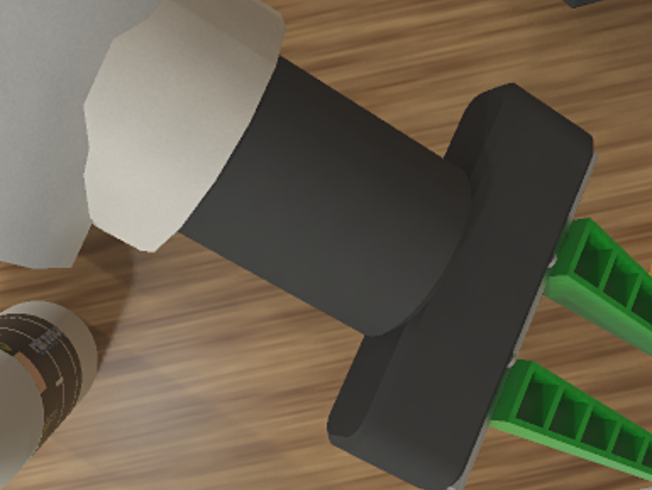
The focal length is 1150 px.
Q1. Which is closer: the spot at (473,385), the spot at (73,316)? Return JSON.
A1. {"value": "spot at (473,385)"}

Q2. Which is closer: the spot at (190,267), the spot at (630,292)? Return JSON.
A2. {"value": "spot at (630,292)"}

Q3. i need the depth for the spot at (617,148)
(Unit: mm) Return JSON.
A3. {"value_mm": 574}

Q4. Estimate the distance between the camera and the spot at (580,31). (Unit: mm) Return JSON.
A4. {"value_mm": 568}

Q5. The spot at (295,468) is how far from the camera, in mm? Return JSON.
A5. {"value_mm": 589}

